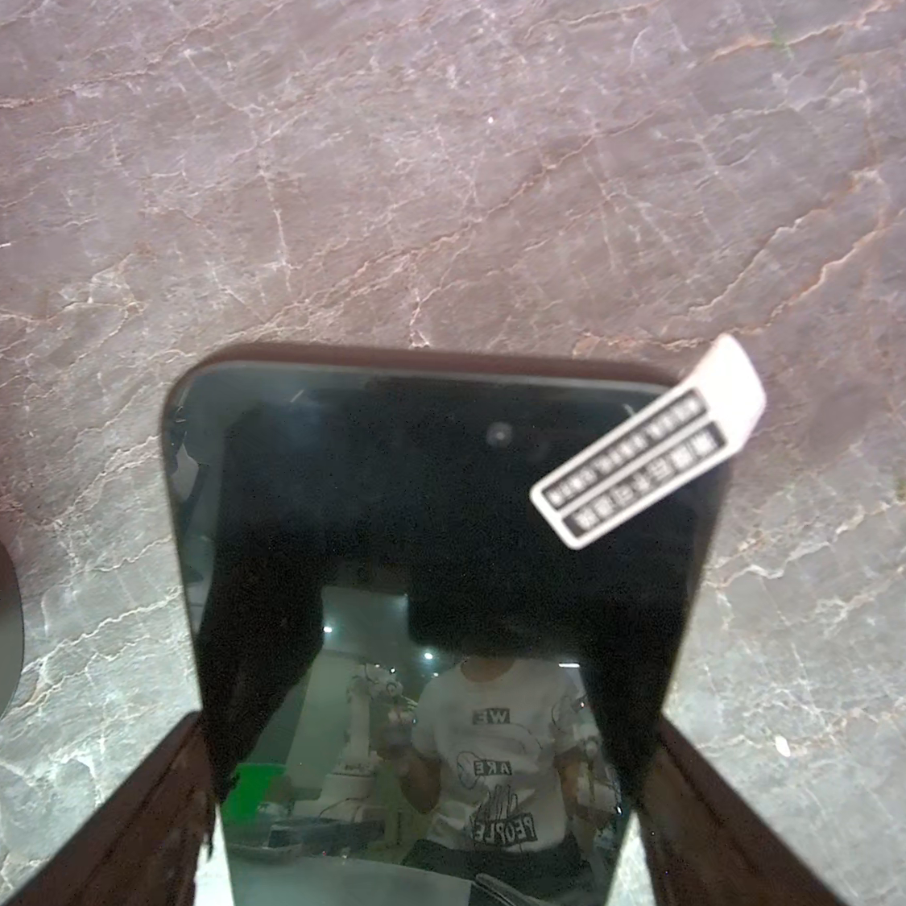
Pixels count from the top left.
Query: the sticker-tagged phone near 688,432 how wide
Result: 0.4 inches
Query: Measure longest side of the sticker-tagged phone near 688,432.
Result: 1.1 inches
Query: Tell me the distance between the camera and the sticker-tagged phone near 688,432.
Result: 2.5 inches
